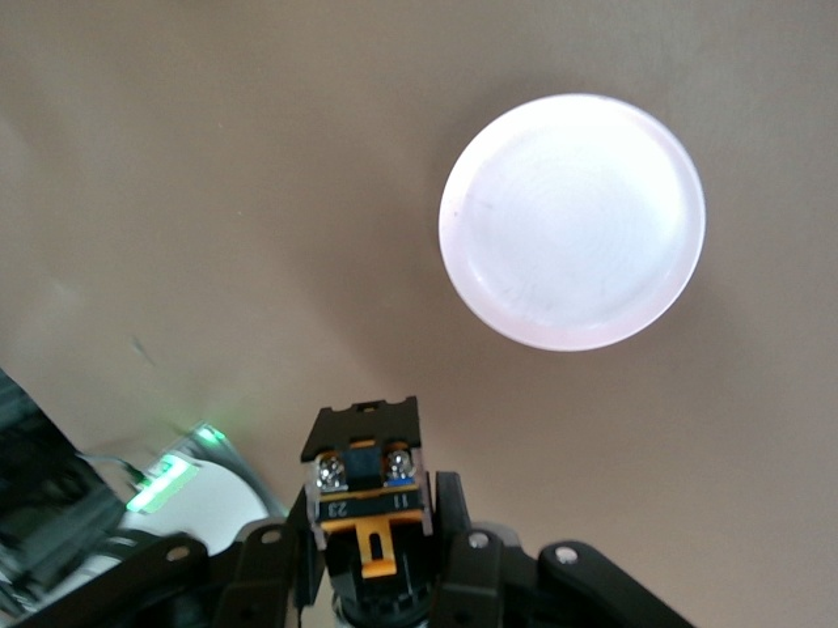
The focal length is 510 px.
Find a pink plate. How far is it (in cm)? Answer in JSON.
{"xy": [572, 223], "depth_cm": 37.3}
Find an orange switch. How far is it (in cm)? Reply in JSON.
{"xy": [372, 503], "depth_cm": 11.9}
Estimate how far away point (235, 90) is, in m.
0.432
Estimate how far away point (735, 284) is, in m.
0.352
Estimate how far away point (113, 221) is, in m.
0.534
